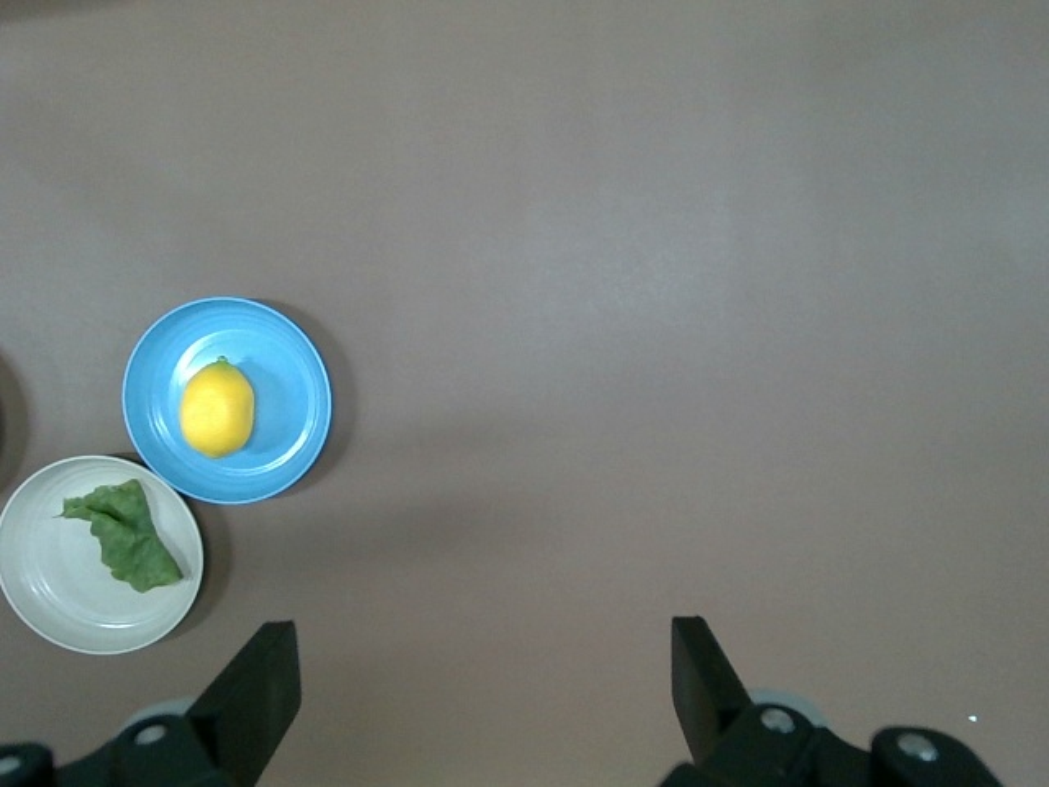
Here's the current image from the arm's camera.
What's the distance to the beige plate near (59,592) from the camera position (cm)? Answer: Approx. 61.8 cm
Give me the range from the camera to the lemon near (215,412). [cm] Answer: Approx. 55.9 cm
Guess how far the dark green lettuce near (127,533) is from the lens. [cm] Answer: Approx. 60.6 cm
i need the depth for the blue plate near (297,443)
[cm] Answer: Approx. 61.6 cm
